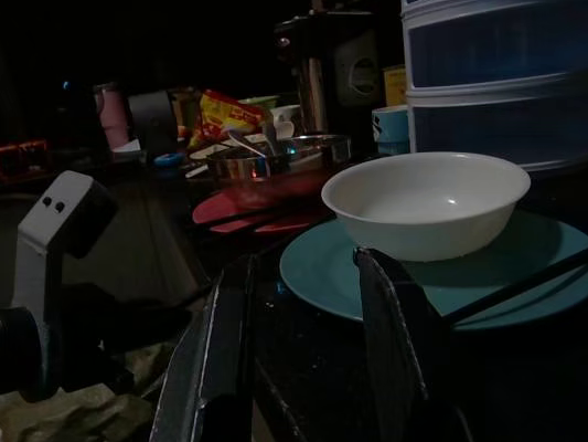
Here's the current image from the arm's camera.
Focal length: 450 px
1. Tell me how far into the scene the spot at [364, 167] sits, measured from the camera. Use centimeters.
42.3 cm
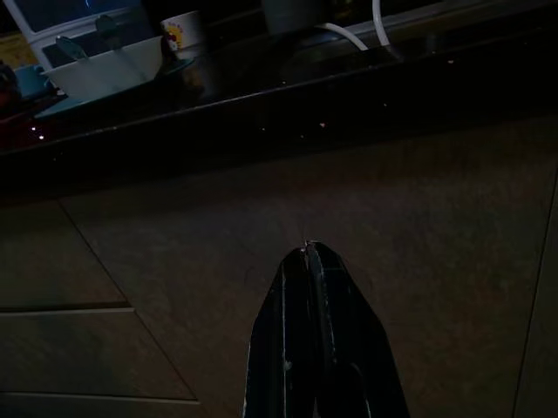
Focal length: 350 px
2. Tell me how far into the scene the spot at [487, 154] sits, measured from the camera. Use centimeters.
27.0 cm
